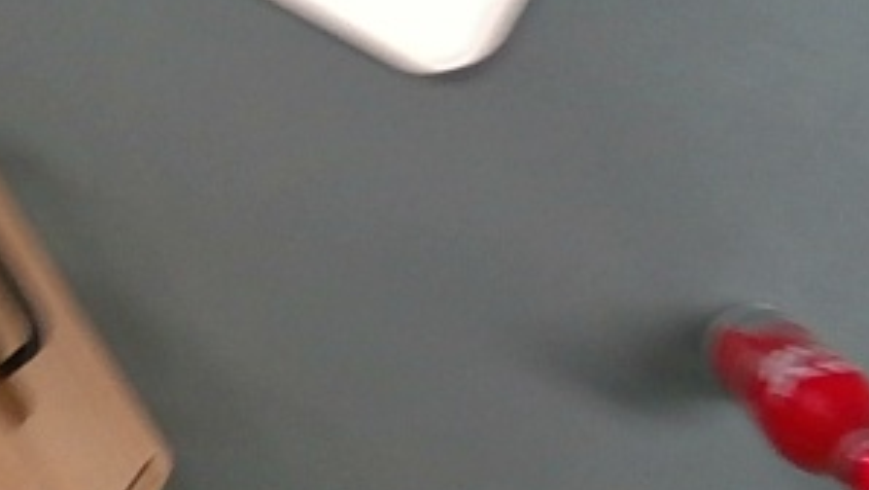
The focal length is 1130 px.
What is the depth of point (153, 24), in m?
0.591
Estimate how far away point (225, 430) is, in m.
0.629
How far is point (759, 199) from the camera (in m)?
0.598
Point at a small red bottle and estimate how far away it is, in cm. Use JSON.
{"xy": [817, 409], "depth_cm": 48.5}
